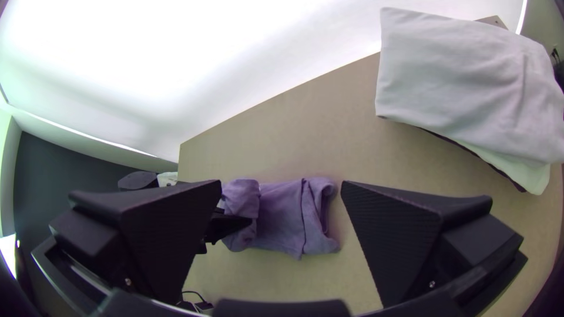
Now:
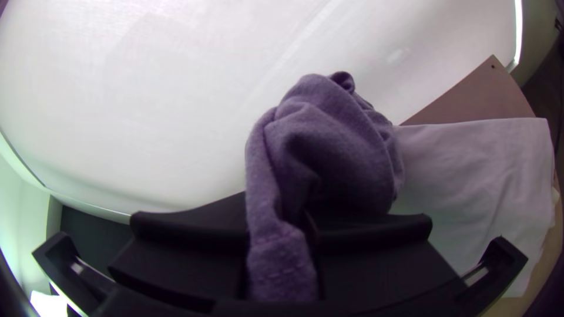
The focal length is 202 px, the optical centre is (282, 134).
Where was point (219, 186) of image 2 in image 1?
[201, 87]
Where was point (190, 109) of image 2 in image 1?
out of view
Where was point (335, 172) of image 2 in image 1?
moved
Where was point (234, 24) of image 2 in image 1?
out of view
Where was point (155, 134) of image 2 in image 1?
out of view
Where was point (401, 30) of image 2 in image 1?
out of view
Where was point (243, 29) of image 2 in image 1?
out of view
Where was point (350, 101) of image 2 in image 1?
moved
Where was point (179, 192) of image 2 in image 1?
[152, 92]
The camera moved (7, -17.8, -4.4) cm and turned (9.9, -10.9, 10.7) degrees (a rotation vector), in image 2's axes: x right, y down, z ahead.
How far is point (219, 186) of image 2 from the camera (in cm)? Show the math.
Match in image 1: (201, 87)
Lens distortion: too large to triangulate
Depth by eye ≈ 64.0 cm
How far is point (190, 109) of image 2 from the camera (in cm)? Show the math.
Match in image 1: out of view, so can't triangulate
Depth by eye ≈ 33.8 cm
